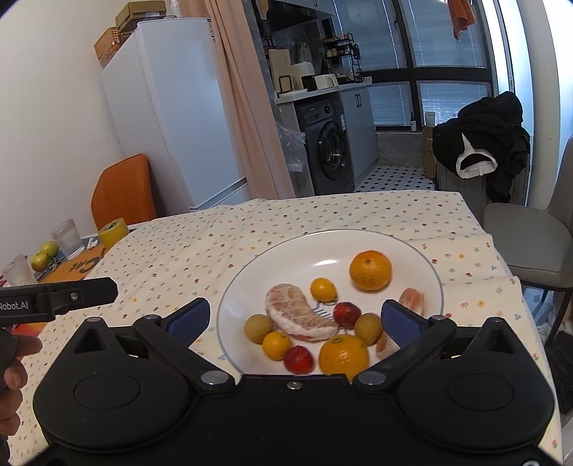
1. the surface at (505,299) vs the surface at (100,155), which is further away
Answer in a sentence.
The surface at (100,155) sits farther back.
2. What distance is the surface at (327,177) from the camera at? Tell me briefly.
About 72.4 inches.
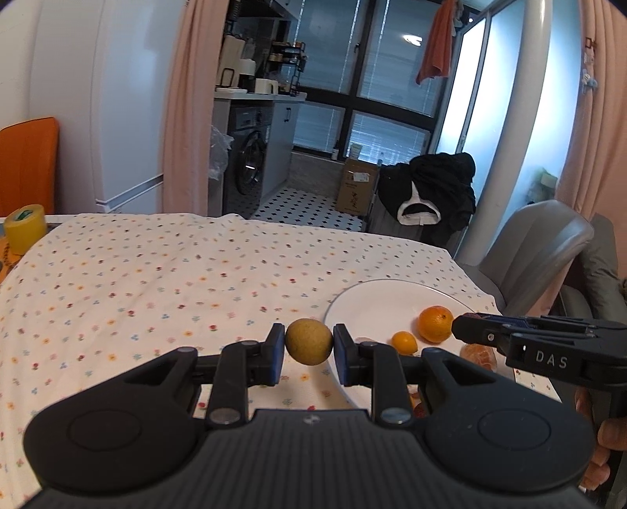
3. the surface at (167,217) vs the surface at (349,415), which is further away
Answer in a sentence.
The surface at (167,217) sits farther back.
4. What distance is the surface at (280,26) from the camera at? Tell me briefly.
About 82.6 inches.
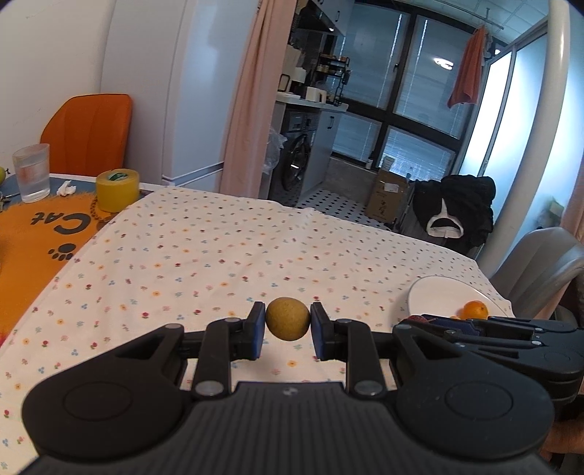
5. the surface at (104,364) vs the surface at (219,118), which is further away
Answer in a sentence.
The surface at (219,118) sits farther back.
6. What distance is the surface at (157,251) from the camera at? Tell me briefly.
About 12.7 inches.
